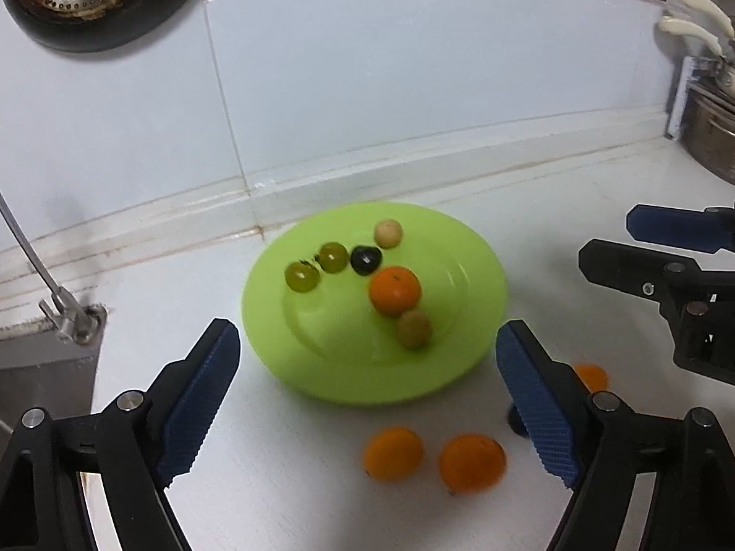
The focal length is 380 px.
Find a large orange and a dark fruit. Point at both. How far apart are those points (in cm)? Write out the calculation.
Large orange: pixel (394, 290), depth ≈ 28.1 cm
Dark fruit: pixel (366, 259), depth ≈ 32.2 cm
Offset in the image plane ≈ 2.8 cm
Depth offset = 32.2 - 28.1 = 4.1 cm
Straight-line distance = √(offset in the image plane² + depth offset²) = √(2.8² + 4.1²) = 5.0 cm
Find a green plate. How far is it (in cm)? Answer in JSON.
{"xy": [326, 343], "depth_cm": 27.8}
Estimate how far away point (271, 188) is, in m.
0.39
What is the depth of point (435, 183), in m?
0.44
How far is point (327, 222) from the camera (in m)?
0.38
